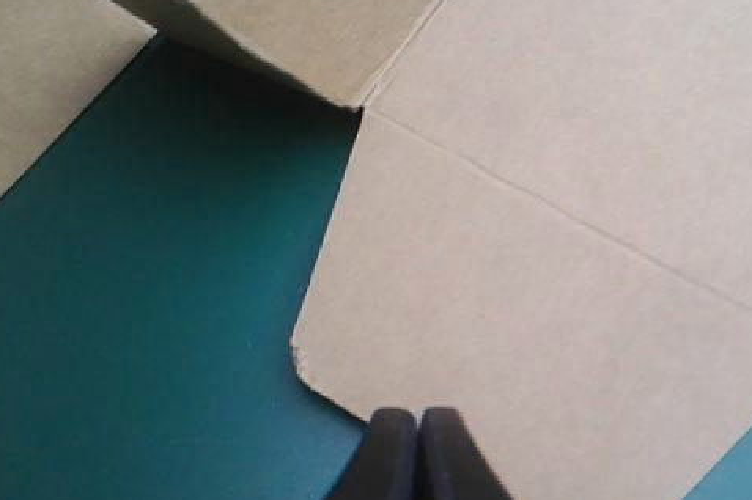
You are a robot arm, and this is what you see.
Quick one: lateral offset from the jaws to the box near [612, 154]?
Right by 74 mm.
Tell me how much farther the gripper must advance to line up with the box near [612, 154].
Approximately 181 mm.
